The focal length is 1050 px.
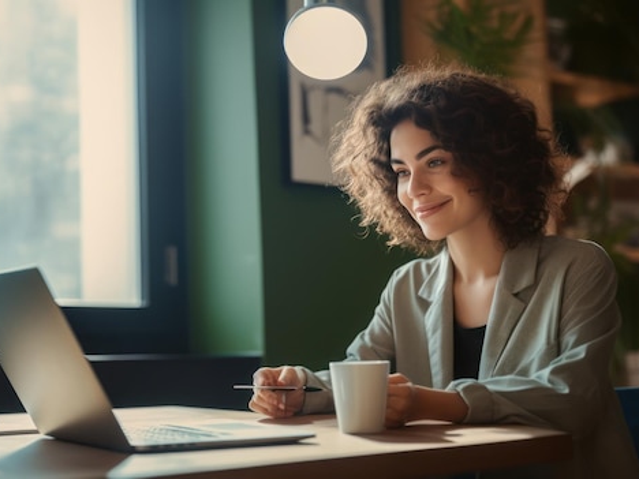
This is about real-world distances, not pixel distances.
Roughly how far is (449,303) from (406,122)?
1.24 feet

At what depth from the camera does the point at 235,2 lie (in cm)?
314

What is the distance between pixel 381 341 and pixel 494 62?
147 cm

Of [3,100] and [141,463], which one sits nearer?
[141,463]

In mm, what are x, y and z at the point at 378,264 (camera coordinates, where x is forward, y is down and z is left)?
(3381, 79, -190)

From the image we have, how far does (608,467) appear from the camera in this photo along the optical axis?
5.52 ft

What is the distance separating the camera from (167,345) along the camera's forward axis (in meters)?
3.19

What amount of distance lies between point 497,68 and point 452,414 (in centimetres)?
204

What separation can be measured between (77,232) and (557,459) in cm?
204

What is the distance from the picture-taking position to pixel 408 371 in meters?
2.07

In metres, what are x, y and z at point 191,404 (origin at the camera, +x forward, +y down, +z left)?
(2.92, 0.46, 0.36)

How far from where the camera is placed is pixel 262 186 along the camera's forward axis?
305 cm

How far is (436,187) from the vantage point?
2.03 meters

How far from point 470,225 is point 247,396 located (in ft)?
3.95

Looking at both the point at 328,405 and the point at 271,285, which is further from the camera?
the point at 271,285

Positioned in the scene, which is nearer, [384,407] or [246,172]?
[384,407]

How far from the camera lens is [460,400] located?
1.48 metres

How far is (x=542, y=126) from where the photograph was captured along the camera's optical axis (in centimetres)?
232

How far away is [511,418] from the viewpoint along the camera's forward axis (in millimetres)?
1482

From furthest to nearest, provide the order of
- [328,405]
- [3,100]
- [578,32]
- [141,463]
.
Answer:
[578,32]
[3,100]
[328,405]
[141,463]

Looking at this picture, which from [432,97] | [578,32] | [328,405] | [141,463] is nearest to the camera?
[141,463]

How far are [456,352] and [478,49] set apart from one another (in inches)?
60.7

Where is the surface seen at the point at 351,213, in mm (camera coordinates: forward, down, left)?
(3319, -82, -101)
